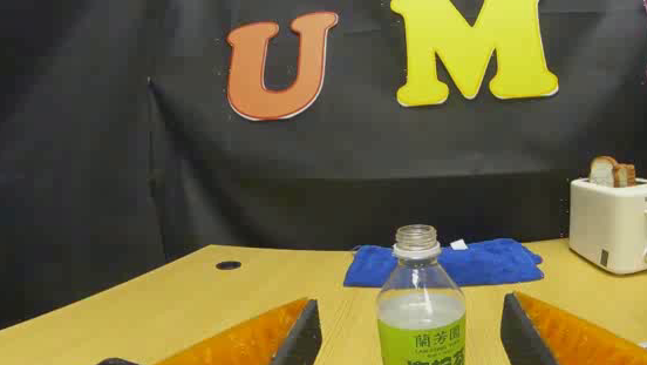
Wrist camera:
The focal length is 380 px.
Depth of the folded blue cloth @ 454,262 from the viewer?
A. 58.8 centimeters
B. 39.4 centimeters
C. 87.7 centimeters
A
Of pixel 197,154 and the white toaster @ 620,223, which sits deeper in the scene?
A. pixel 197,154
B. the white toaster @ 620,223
A
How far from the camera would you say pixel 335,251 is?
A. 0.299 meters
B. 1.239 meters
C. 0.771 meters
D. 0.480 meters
C
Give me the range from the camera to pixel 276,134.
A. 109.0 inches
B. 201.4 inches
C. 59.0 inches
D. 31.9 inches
D
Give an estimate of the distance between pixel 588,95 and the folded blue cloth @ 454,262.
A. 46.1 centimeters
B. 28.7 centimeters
A
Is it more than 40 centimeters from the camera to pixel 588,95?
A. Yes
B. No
A
